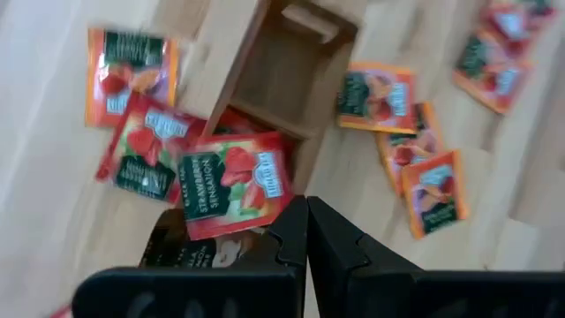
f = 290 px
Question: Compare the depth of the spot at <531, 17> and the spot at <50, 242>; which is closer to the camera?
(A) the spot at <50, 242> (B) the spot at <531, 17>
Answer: (A) the spot at <50, 242>

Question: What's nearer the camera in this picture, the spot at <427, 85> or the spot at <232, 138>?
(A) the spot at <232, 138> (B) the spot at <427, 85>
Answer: (A) the spot at <232, 138>

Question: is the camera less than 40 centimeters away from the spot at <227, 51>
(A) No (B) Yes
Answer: (B) Yes

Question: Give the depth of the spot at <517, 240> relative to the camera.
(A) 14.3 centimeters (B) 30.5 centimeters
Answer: (B) 30.5 centimeters

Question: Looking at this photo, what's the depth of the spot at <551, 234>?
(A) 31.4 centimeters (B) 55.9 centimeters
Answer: (A) 31.4 centimeters

